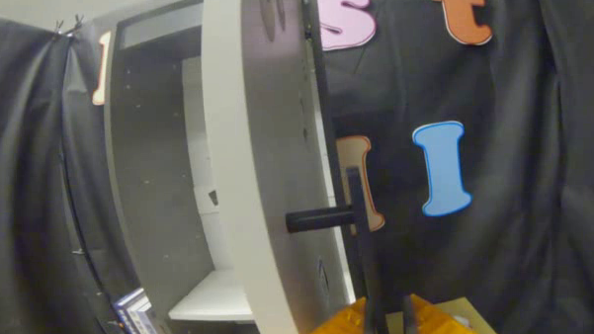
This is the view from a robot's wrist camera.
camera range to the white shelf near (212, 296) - 589 mm
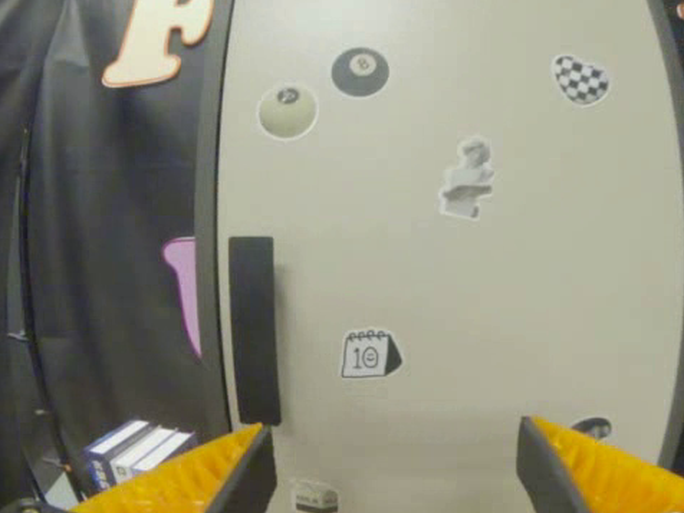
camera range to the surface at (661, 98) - 245 mm
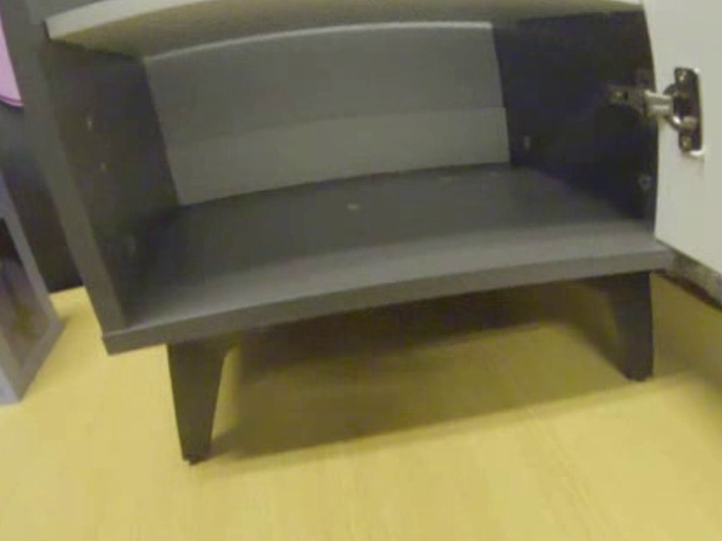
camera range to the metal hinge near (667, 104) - 284 mm
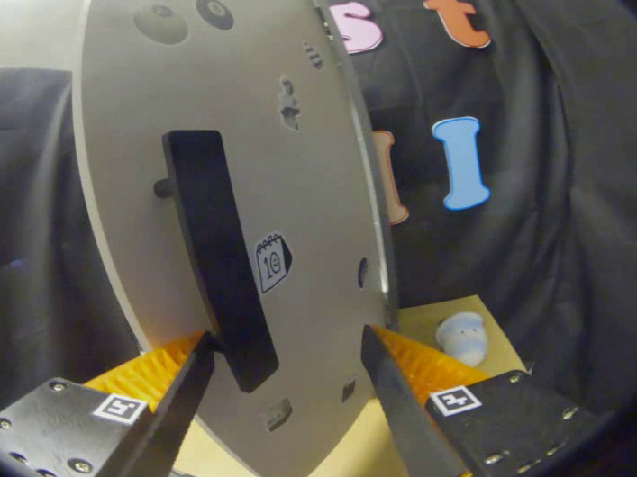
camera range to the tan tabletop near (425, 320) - 692 mm
